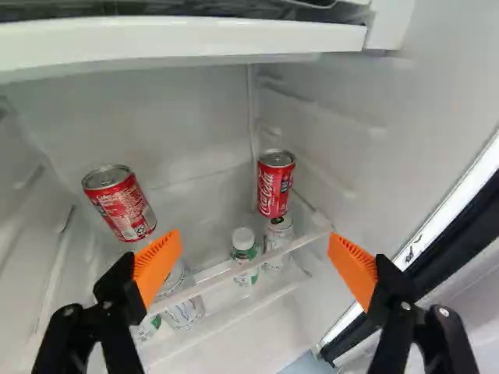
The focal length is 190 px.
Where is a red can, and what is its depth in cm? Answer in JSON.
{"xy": [111, 187], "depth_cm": 22.1}
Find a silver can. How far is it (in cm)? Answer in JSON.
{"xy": [279, 231], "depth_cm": 32.5}
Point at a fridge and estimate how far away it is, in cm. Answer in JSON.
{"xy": [376, 89], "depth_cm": 18.6}
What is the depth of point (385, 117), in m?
0.187
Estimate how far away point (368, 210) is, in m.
0.239
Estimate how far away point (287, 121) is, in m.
0.328
